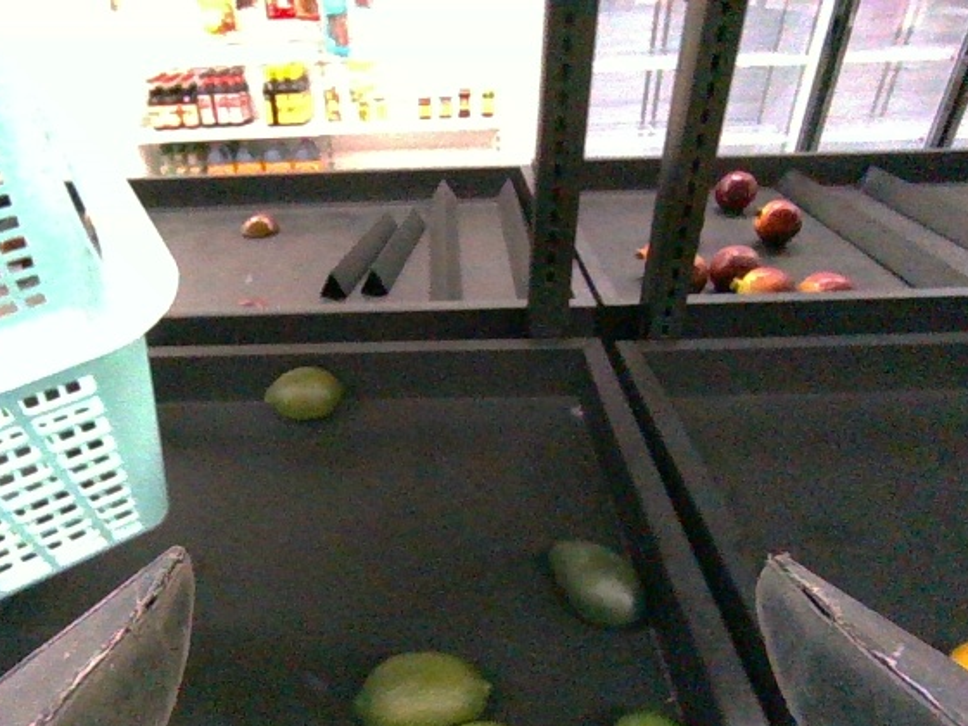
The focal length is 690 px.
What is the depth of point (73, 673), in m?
0.072
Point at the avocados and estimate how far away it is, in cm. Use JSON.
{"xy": [420, 697], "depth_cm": 49.4}
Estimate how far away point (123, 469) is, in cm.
34.3
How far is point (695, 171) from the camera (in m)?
0.773
